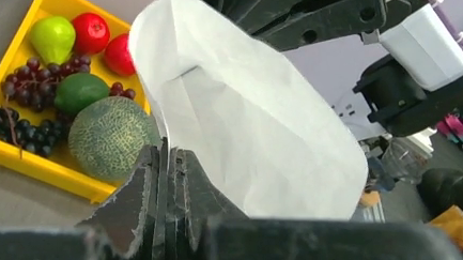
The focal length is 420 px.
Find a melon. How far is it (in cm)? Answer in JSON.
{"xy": [110, 131], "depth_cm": 54.1}
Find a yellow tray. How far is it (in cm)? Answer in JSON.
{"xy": [59, 169], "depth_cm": 55.4}
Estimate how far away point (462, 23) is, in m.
0.77
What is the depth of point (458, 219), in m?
2.79
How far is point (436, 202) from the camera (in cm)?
318.3
